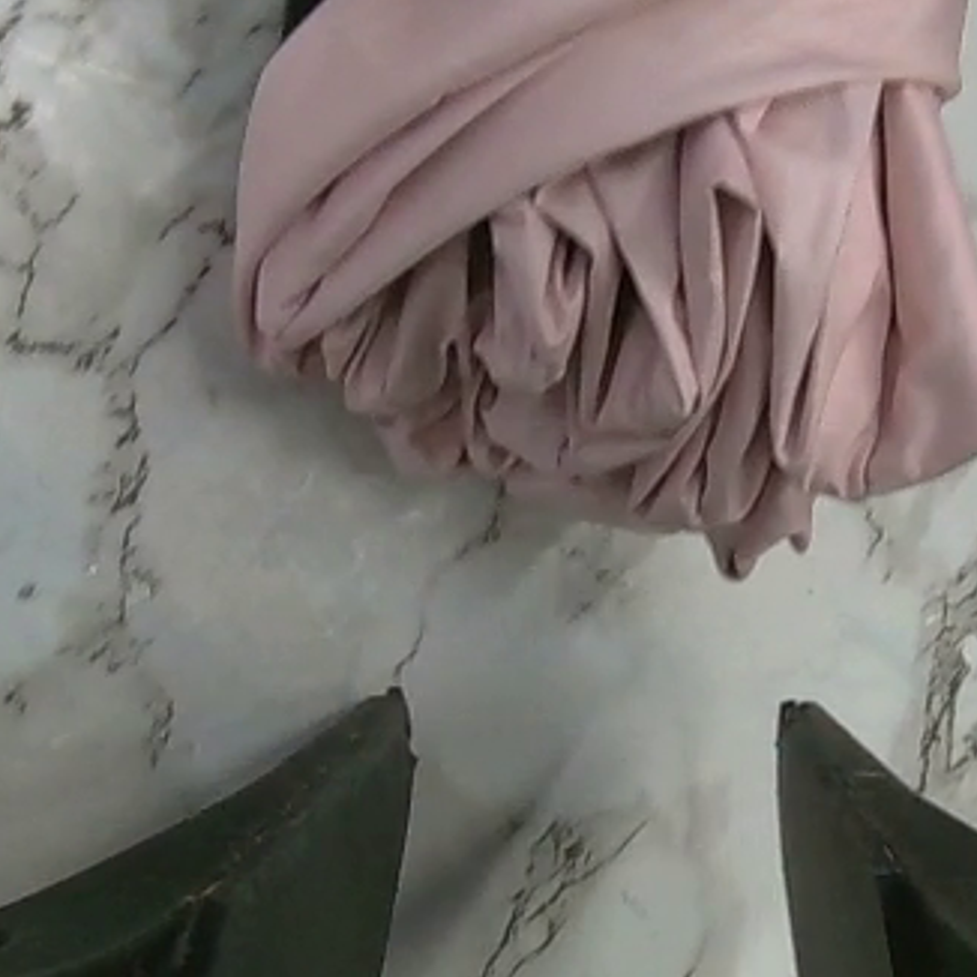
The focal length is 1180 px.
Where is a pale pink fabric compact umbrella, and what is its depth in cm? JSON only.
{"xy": [603, 208], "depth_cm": 10.4}
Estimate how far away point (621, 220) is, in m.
0.104
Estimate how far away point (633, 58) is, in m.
0.100
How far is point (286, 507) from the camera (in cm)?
14.3
